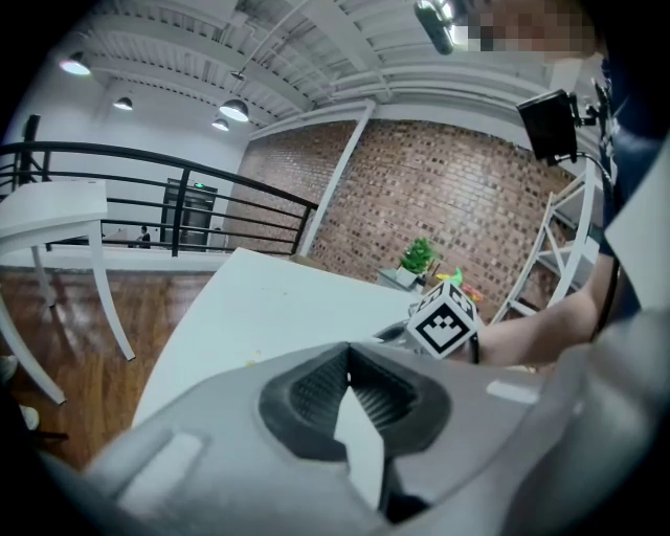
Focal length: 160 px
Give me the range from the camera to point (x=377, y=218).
It's 1.592 metres away.

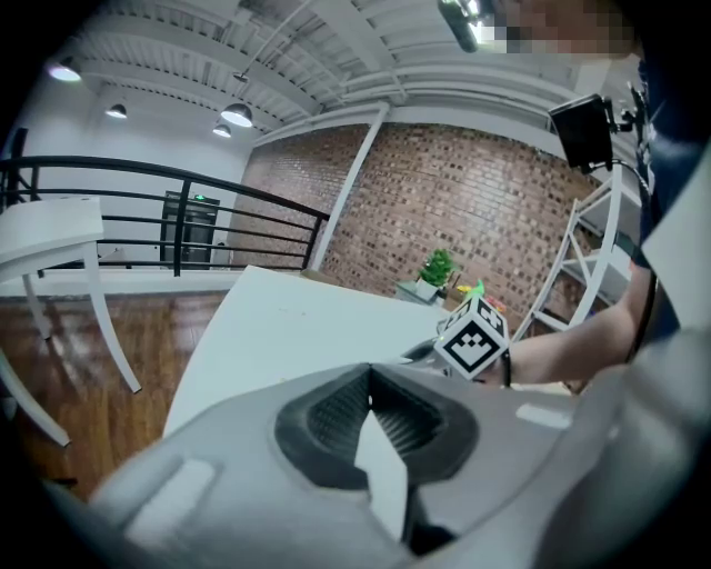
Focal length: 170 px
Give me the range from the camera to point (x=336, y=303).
It's 0.464 metres away.

